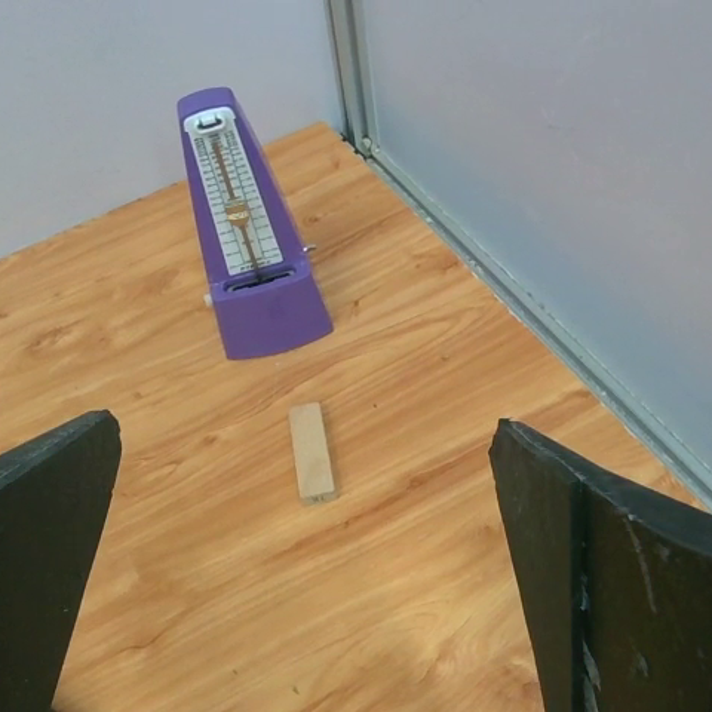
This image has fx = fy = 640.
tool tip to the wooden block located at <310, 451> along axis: 0.154 m
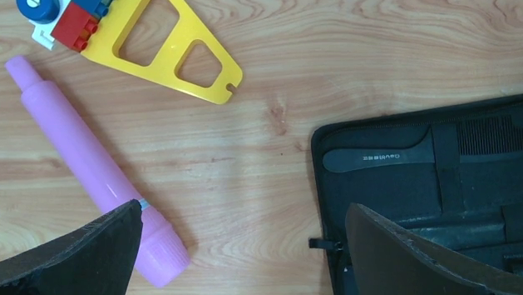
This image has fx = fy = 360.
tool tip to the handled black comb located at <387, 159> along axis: 0.116 m
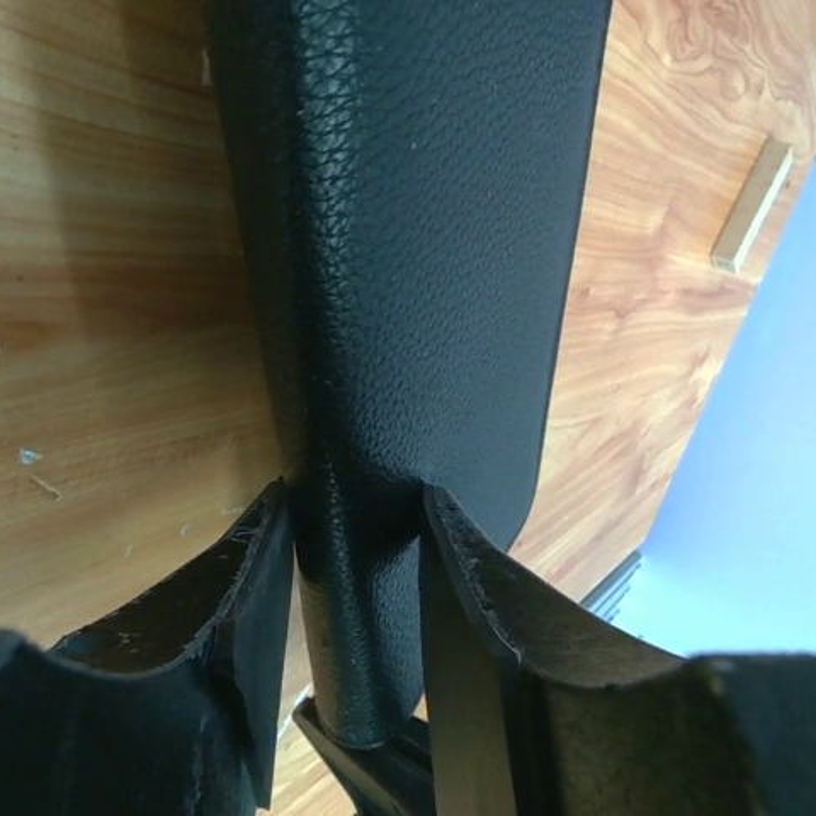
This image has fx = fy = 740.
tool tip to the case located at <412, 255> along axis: 0.016 m
